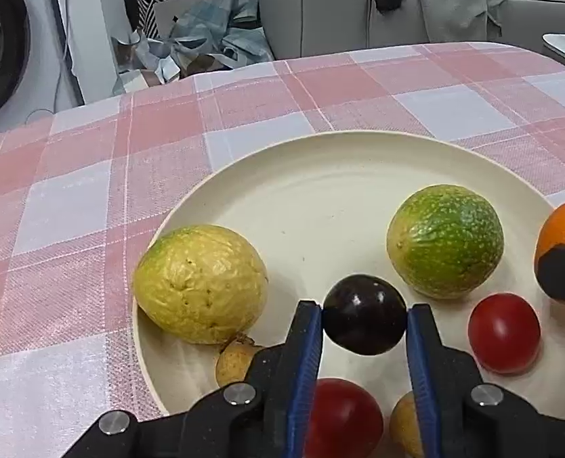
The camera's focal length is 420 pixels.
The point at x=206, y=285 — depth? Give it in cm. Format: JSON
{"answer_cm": 14.1}

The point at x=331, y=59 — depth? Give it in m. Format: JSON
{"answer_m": 0.373}

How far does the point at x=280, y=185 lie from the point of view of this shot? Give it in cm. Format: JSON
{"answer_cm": 22.8}

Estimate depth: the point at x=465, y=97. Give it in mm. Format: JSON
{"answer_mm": 307}

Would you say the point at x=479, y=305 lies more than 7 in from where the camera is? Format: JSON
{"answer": false}

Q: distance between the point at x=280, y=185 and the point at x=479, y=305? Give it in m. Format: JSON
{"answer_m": 0.126}

